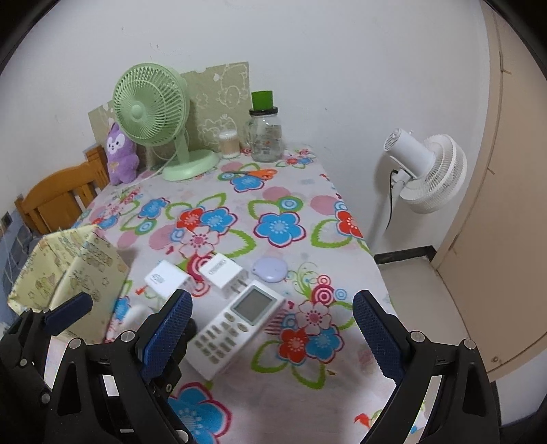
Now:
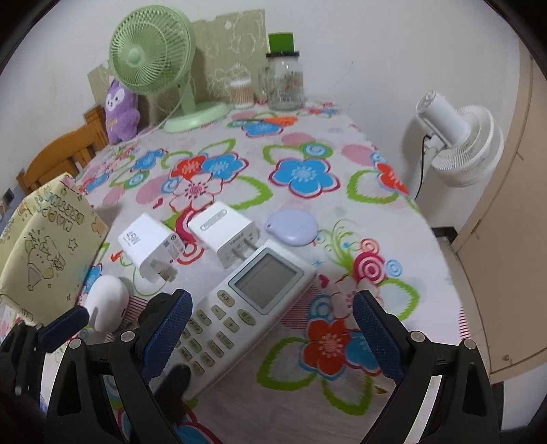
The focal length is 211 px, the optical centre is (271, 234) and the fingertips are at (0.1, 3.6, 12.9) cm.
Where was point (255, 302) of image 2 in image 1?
[247, 318]
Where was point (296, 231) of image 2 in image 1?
[272, 273]
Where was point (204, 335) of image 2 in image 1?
[217, 339]
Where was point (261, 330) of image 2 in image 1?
[251, 335]
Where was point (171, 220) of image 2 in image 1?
[183, 264]
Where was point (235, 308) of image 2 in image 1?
[235, 322]
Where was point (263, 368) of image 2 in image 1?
[254, 359]
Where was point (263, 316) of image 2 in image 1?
[252, 326]
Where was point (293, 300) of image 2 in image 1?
[270, 317]
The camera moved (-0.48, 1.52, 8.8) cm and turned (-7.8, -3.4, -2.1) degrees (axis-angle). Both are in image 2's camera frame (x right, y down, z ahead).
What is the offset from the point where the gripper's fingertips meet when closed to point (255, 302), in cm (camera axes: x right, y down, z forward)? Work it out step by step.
In image 1: (247, 318)
Lens distortion: too large to triangulate
Depth by eye ≈ 12.6 cm
Right of the camera = (x - centre x) · depth / focal length = (255 - 271) · 12.6 / 211 = -1.0 cm
Down from the camera = (y - centre y) · depth / focal length = (302 - 234) · 12.6 / 211 = 4.1 cm
Offset = (right, down, depth) - fingertips = (-1.0, 4.1, 12.6) - (0.1, 3.6, 12.9) = (-1.1, 0.5, -0.3) cm
Is that point where the fingertips would close? yes
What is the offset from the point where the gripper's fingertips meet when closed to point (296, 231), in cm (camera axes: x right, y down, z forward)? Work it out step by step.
In image 1: (272, 273)
Lens distortion: small
With the camera's turn undone = (272, 273) rotated by (7.8, 3.4, 2.1) degrees = (284, 244)
Parallax in y = 244 - 231 = 13 px
Pixels from centre = 244 - 234 = 10 px
Depth = (focal length · move down - pixels from centre · move ahead) / parallax = (211 · 1.52 - 10 · 8.8) / 13 = (320.72 - 88) / 13 = 232.72 / 13 = 17.9 cm
Right of the camera = (x - centre x) · depth / focal length = (296 - 271) · 17.9 / 211 = 2.1 cm
Down from the camera = (y - centre y) · depth / focal length = (231 - 234) · 17.9 / 211 = -0.3 cm
Offset = (right, down, depth) - fingertips = (2.1, -0.3, 17.9) - (0.1, 3.6, 12.9) = (2.0, -3.9, 5.0) cm
Is that point where the fingertips would close? no
